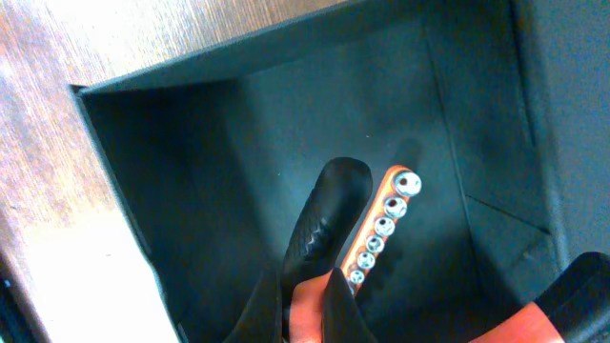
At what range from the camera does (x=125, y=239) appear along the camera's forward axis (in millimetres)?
229

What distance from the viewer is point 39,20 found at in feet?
0.667

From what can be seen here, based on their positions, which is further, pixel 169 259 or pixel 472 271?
pixel 472 271

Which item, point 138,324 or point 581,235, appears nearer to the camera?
point 581,235

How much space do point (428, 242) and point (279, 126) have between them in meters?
0.133

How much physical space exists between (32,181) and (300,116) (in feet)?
0.659

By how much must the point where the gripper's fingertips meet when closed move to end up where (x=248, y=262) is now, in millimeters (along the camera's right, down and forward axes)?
(-39, 32, 129)

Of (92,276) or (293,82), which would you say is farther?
(92,276)

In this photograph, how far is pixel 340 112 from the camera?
0.674 ft

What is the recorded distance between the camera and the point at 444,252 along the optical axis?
22.0cm

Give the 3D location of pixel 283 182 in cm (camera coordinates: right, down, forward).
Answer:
(-1.3, 0.8, 21.5)

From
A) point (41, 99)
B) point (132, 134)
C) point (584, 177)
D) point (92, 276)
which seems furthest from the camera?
point (92, 276)

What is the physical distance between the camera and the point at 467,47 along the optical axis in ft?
0.502

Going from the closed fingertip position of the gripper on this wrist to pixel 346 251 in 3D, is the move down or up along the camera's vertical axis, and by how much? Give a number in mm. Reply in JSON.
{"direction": "down", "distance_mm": 23}

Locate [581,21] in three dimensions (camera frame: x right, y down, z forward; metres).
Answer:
(0.158, -0.084, 0.174)

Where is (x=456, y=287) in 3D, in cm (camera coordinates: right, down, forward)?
(11.2, 8.5, 22.4)

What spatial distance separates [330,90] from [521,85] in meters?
0.107

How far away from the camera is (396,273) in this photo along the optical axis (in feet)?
0.733

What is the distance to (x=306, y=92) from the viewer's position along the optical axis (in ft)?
0.668

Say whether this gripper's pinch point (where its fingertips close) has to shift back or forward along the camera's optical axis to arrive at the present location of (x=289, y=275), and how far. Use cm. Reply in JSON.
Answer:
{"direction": "back", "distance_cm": 1.9}

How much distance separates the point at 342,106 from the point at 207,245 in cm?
13.0

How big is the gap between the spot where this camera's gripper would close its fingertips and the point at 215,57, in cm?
10.1

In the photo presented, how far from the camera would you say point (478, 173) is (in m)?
0.181

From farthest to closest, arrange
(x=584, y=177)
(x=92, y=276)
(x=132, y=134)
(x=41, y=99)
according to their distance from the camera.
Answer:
(x=92, y=276), (x=41, y=99), (x=584, y=177), (x=132, y=134)

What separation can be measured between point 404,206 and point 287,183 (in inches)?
3.11

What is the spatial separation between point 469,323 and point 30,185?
32.7 centimetres

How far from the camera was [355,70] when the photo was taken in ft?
0.657
